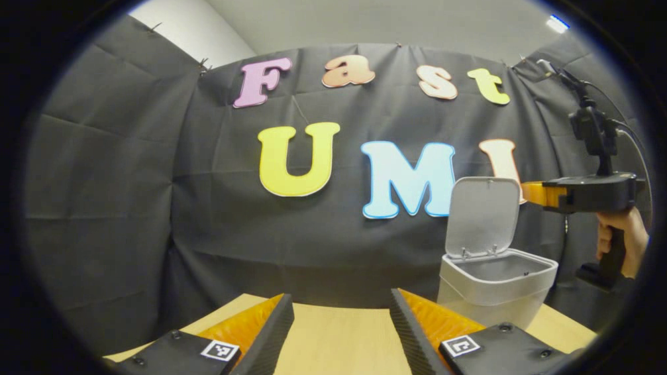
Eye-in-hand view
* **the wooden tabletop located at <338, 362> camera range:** 0.371 m
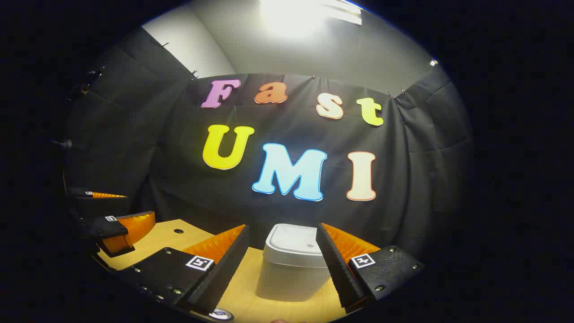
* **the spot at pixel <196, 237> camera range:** 0.528 m
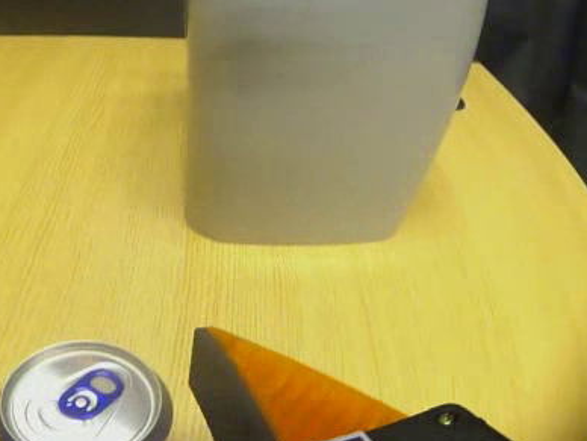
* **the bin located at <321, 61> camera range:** 0.255 m
